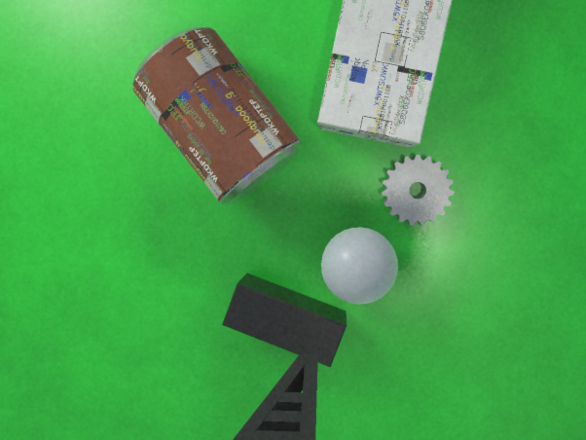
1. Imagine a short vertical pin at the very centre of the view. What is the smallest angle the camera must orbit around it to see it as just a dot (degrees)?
7 deg.
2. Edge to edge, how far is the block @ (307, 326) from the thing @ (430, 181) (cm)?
8 centimeters.
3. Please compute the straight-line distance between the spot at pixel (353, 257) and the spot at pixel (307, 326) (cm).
6 centimeters.
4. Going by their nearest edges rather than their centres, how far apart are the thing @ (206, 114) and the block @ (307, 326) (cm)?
6 centimeters.
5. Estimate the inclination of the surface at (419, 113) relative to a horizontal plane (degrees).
0 deg.
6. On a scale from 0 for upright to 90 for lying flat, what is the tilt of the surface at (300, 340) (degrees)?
90 deg.
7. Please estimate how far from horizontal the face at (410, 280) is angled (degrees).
0 deg.
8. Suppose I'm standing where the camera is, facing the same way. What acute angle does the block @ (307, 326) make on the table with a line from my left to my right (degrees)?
20 deg.
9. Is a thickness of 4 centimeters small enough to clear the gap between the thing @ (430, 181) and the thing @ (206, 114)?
Yes.
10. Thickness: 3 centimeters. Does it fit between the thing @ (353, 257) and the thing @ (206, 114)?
Yes.
